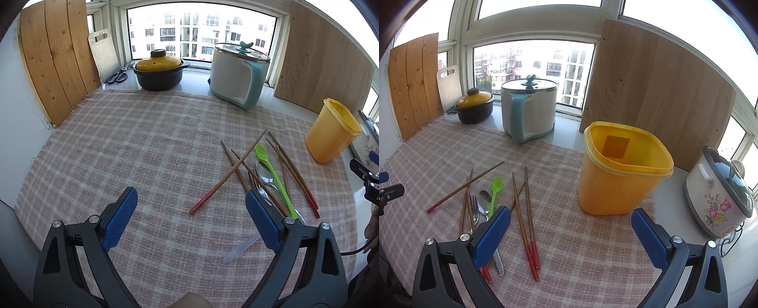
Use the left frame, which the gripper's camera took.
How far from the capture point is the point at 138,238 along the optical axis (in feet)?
0.591

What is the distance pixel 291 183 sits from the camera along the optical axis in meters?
0.242

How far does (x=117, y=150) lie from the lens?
0.914ft

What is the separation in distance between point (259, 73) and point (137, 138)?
311 mm

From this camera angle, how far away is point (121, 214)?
3.13 inches

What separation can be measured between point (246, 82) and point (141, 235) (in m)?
0.389

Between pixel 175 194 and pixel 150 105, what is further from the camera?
pixel 150 105

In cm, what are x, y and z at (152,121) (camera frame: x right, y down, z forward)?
(-9.0, -6.7, 33.5)

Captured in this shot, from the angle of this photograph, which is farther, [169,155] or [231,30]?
[231,30]

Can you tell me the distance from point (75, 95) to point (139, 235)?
0.493 meters

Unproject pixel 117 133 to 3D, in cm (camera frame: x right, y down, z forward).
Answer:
(-17.0, -3.8, 30.9)

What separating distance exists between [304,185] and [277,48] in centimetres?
50.6

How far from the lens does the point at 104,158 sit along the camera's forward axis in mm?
266

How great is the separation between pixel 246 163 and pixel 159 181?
17.0 centimetres

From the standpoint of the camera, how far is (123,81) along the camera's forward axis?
490 mm

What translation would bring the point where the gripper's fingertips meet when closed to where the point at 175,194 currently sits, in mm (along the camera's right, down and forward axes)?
(-22, 38, 100)

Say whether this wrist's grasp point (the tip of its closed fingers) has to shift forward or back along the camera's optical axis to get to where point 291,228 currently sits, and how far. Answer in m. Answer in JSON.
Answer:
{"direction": "back", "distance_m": 0.075}

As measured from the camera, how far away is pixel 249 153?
0.286 meters

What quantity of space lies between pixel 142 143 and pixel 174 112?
120mm

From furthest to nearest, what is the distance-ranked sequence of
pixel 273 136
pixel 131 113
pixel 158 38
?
pixel 158 38 → pixel 131 113 → pixel 273 136

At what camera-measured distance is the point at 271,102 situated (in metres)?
0.431

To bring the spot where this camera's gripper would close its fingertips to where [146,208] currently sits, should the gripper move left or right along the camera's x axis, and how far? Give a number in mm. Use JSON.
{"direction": "left", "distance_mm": 69}

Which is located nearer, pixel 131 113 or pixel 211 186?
pixel 211 186

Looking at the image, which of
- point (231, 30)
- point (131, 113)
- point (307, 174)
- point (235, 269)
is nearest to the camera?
point (235, 269)

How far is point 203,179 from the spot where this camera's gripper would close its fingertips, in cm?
12.1

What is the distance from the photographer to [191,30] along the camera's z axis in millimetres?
460

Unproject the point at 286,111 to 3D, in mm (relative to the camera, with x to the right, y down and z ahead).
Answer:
(325, -128, 404)
